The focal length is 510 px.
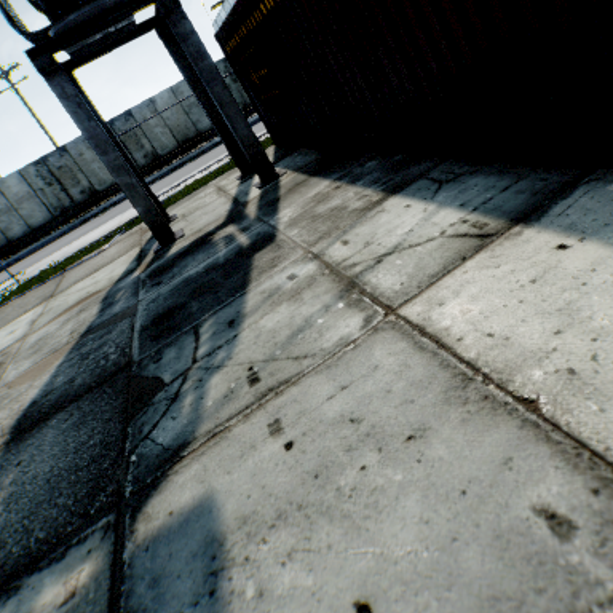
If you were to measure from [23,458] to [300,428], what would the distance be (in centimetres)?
286

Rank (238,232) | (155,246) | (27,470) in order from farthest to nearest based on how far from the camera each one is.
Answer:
(155,246) → (238,232) → (27,470)

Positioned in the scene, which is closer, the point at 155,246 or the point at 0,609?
the point at 0,609

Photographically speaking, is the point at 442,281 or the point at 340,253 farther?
the point at 340,253

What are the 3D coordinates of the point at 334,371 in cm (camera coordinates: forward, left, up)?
(318, -18, -38)

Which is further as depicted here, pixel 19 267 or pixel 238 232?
pixel 19 267

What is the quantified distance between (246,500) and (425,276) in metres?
1.82

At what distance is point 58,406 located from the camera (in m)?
5.11

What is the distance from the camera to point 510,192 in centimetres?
391

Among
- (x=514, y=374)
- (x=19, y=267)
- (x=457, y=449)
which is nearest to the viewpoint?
(x=457, y=449)

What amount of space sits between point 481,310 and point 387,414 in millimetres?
828

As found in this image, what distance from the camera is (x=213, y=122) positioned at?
10595 mm

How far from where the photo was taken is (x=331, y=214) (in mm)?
5763

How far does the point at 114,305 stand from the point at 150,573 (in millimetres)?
5224

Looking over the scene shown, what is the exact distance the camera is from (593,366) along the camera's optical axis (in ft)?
7.17

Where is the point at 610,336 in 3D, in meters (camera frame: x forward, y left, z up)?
(2.26, -1.37, -0.13)

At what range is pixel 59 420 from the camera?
479 centimetres

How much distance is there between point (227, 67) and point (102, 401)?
26027 millimetres

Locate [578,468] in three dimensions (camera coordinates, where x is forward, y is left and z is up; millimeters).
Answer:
(1874, -980, -571)

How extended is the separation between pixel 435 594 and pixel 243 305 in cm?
332

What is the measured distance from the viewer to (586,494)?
5.87ft

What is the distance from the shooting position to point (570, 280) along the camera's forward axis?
8.85ft

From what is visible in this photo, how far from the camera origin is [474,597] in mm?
1736
